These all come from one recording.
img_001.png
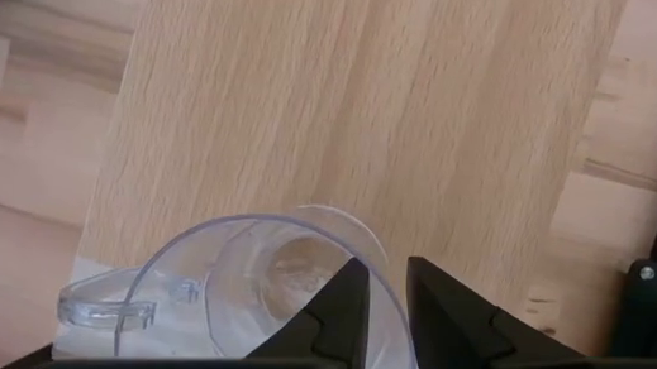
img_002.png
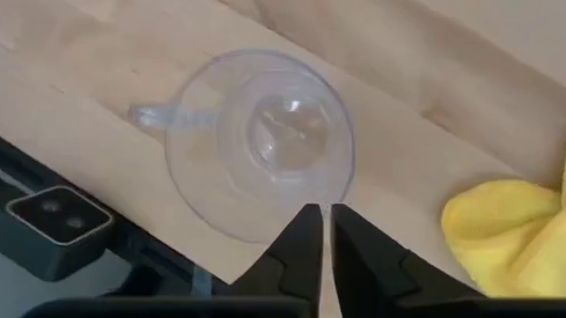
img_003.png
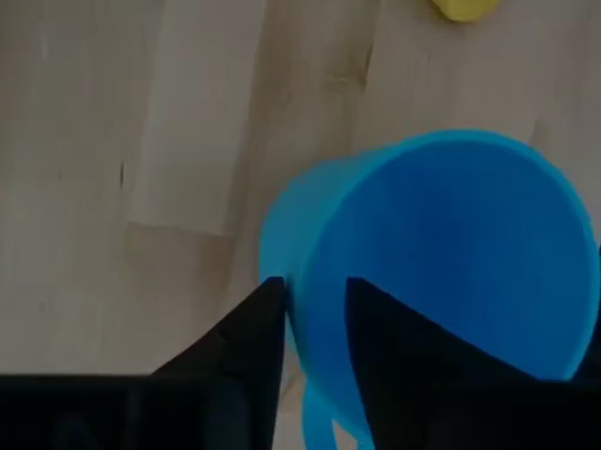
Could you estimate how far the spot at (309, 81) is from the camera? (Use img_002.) 21.6 cm
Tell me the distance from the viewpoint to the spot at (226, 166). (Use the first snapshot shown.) 18.1 cm
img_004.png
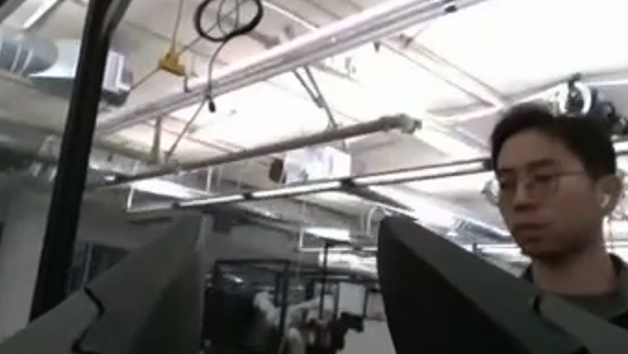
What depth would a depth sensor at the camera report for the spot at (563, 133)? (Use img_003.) 20.4 cm
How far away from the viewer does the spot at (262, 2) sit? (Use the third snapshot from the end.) 21.5 cm
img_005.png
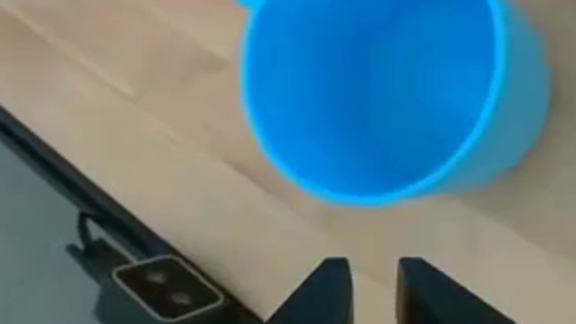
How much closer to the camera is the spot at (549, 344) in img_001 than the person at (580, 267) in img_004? 88.2 cm
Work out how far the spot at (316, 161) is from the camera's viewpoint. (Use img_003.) 17.1 cm
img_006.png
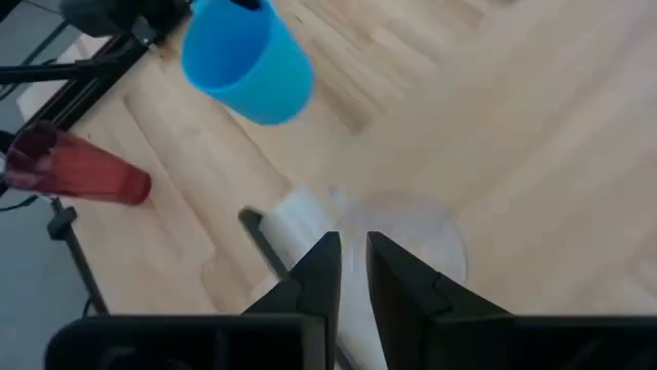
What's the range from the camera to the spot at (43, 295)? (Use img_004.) 80.8 cm
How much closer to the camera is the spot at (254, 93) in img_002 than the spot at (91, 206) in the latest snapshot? 34.4 cm
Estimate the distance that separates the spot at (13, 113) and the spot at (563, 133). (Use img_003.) 23.9 cm
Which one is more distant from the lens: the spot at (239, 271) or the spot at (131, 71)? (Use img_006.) the spot at (131, 71)
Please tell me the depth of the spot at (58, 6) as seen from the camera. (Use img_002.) 24.0 cm
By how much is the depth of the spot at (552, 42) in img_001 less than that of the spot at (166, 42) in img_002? 6.4 cm
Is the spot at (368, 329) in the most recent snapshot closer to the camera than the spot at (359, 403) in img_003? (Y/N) N
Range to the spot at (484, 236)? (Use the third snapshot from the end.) 530.3 cm
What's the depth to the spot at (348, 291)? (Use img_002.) 8.2 cm
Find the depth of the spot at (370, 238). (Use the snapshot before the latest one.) 28.8 cm
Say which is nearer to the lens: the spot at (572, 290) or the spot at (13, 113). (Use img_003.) the spot at (572, 290)
